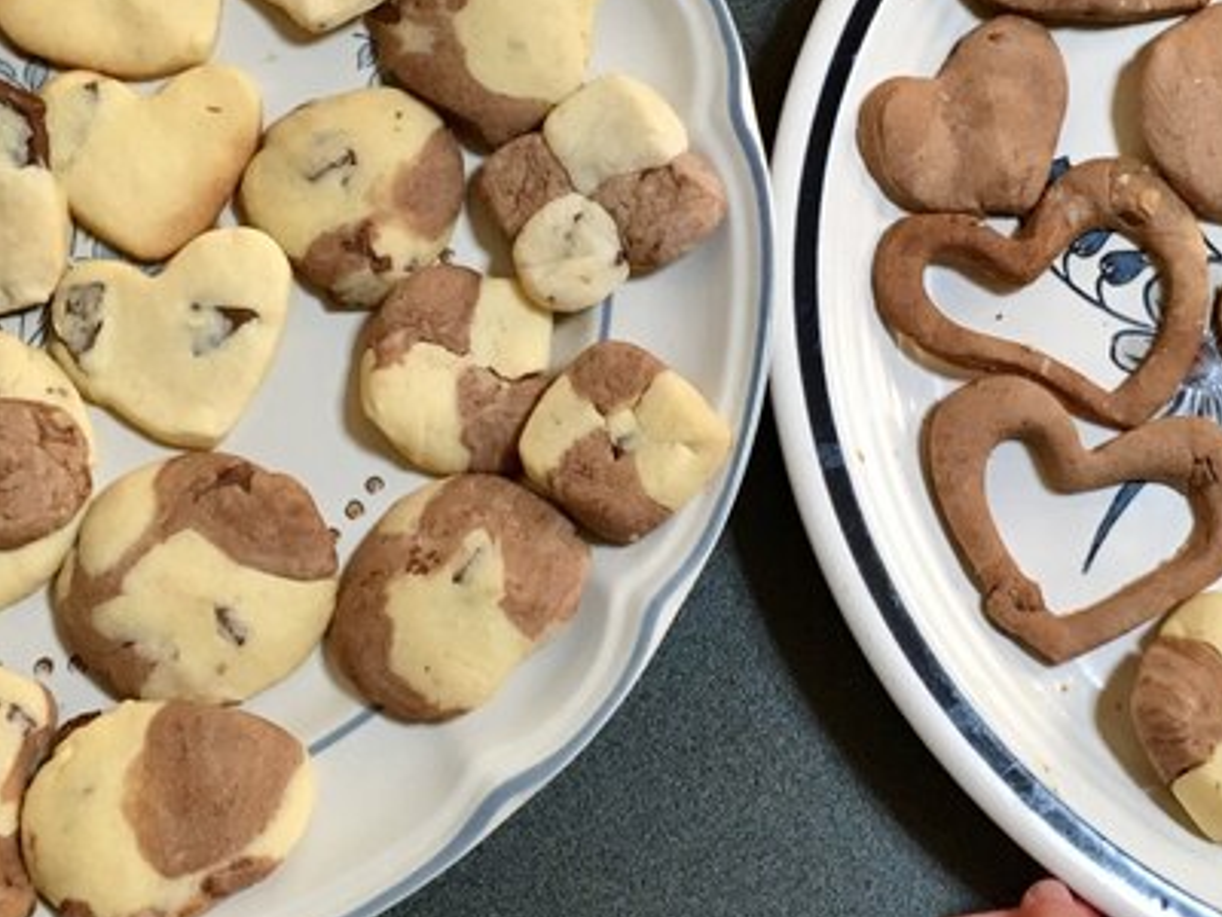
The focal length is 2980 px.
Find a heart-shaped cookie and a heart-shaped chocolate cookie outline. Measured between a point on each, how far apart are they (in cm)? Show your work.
Heart-shaped cookie: at (1037, 255), depth ≈ 56.6 cm
Heart-shaped chocolate cookie outline: at (1082, 472), depth ≈ 56.3 cm
Gap in the image plane ≈ 4.2 cm
Depth gap = 56.6 − 56.3 = 0.3 cm
Total distance = √(gap in the image plane² + depth gap²) = √(4.2² + 0.3²) = 4.2 cm
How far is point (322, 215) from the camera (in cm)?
55.4
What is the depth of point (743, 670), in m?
0.57
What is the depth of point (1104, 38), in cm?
58.5
